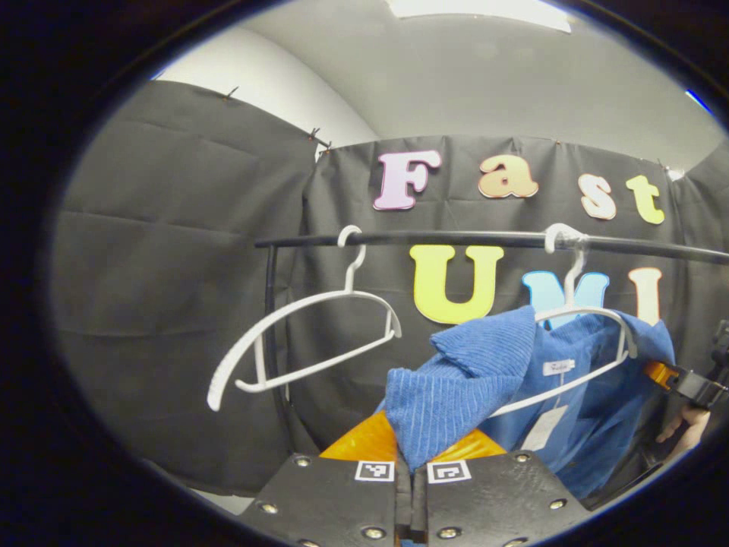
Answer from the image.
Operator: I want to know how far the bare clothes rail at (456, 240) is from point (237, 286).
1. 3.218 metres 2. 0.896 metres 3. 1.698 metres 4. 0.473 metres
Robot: 2. 0.896 metres
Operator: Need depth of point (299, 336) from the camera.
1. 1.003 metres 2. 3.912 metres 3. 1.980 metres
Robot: 1. 1.003 metres
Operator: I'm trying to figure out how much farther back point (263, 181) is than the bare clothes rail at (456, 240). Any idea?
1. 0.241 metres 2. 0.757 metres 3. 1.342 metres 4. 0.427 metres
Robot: 2. 0.757 metres
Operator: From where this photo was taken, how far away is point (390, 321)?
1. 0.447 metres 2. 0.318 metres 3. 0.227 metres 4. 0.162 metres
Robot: 1. 0.447 metres
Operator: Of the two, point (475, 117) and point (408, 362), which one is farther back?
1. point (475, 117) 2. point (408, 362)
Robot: 1. point (475, 117)
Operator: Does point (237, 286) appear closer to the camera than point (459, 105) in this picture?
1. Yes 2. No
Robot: 1. Yes
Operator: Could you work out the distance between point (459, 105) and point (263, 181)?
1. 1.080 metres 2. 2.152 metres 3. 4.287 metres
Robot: 2. 2.152 metres
